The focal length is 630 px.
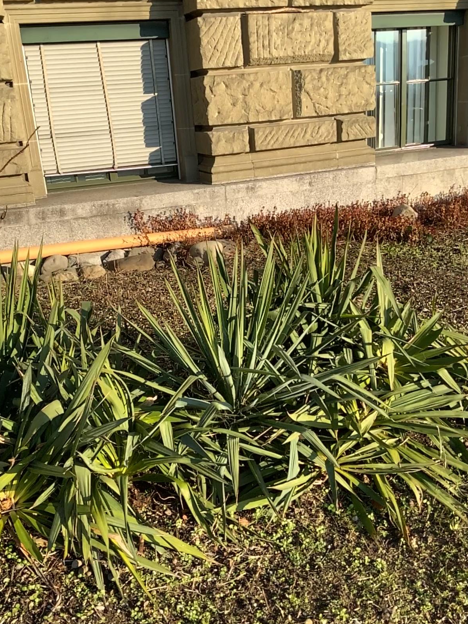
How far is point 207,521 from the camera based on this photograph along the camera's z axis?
2.18 m

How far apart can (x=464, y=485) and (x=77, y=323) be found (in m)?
1.50

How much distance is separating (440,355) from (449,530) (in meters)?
0.92

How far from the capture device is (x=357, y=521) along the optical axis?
219cm

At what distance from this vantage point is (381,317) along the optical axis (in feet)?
8.59

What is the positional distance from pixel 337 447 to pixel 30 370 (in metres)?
1.17

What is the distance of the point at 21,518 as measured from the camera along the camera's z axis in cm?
200

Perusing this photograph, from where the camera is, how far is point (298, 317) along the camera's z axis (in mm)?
2589

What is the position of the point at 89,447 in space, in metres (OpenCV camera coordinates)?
(-0.49, 0.46, 2.14)

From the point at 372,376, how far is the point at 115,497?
107 centimetres

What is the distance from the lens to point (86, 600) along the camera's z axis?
1.85 m

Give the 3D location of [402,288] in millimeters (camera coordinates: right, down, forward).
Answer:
(1146, -162, 4283)

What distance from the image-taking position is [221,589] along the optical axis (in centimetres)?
191

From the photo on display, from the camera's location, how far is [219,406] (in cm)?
228

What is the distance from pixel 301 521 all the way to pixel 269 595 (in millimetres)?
335

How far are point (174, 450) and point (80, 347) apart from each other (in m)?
0.49

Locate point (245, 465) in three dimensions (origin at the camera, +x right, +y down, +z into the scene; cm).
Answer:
(4, 59, 243)

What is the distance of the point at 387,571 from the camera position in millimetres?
1984
